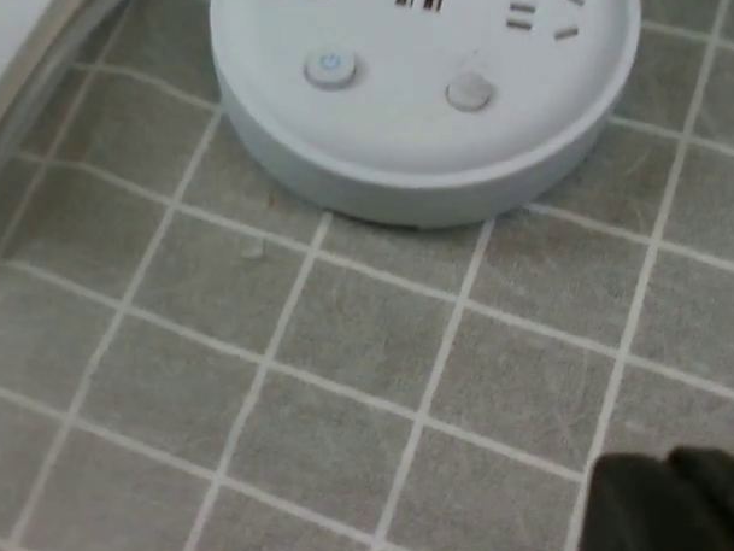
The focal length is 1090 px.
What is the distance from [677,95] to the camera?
14.38 inches

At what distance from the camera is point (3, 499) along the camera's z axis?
0.306 m

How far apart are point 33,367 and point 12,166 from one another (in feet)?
0.235

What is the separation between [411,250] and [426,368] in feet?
0.126

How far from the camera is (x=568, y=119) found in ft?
1.081

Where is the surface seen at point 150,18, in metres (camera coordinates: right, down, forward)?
(-0.075, -0.089, 0.371)

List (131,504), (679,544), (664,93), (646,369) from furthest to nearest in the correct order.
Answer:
(664,93) → (646,369) → (131,504) → (679,544)

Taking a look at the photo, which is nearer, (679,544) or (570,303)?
(679,544)

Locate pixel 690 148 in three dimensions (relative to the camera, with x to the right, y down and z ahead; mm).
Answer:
(102, -40, 358)

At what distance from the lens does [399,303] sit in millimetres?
335

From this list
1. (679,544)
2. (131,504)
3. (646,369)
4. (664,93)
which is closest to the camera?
(679,544)

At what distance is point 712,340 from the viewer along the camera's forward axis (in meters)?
0.334

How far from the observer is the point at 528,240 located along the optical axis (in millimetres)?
345

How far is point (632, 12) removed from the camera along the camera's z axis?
0.346 metres

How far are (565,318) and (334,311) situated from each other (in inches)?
2.72

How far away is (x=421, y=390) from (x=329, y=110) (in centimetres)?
8.7

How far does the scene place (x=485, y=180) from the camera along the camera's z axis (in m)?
0.323

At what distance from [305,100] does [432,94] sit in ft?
0.124

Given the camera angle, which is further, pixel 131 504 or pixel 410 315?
pixel 410 315

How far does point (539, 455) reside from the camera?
1.047ft

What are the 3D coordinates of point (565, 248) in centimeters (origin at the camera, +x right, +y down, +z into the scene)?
(6.1, -0.8, 34.4)

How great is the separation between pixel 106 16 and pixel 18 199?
67 mm

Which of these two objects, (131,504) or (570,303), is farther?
(570,303)
